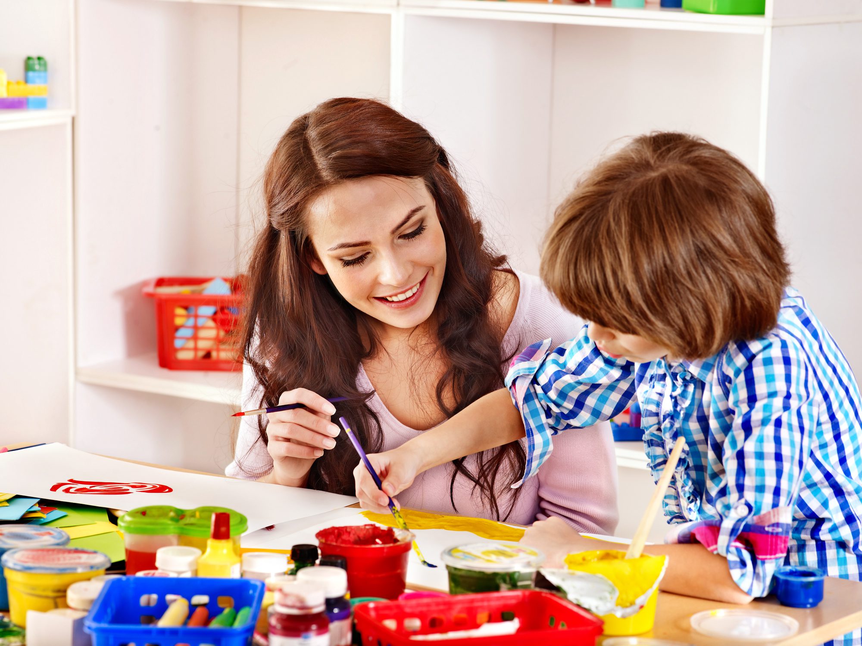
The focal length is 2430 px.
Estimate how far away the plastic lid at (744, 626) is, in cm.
188.3
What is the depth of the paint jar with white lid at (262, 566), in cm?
199.1
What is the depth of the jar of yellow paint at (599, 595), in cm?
185.4
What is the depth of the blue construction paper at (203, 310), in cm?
329.2
